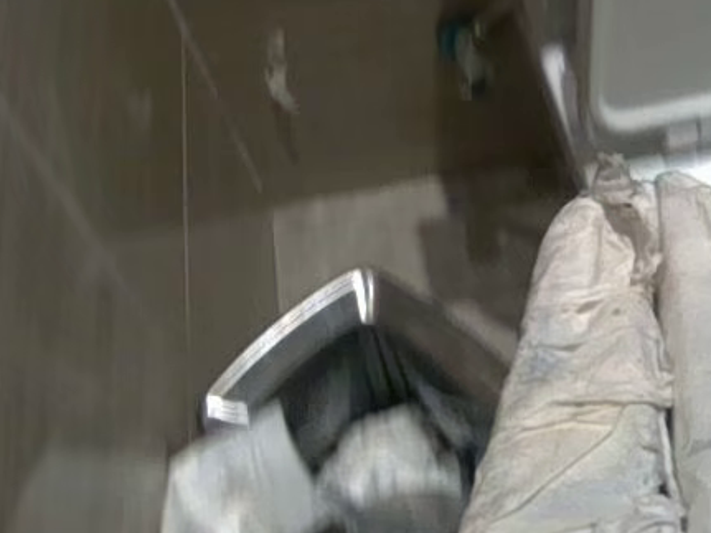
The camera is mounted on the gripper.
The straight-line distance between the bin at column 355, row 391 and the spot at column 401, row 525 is 5.4 inches.
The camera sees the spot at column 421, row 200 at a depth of 47.2 inches.
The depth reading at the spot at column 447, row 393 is 29.7 inches.
